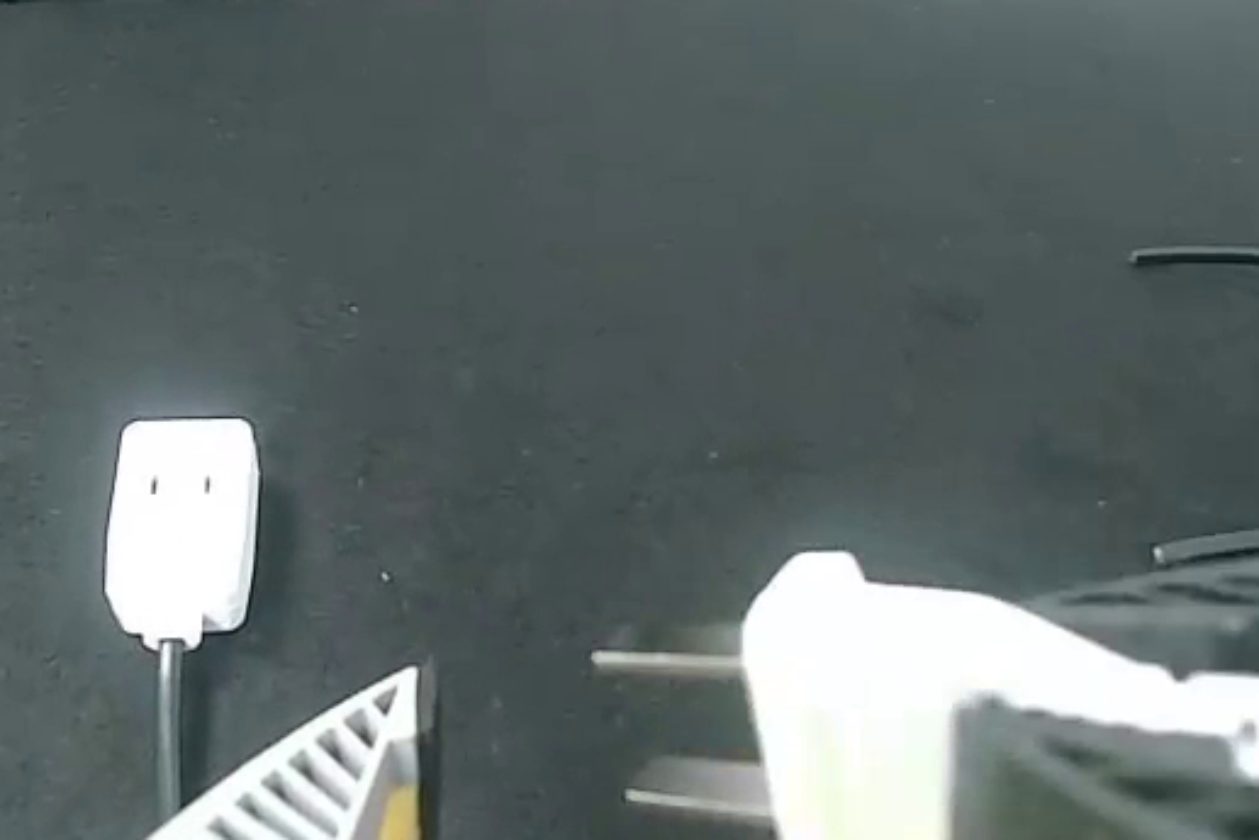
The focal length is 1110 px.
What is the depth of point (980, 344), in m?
0.338
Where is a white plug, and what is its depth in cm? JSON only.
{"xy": [186, 483], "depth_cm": 26.0}
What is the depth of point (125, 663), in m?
0.251
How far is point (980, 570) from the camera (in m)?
0.285
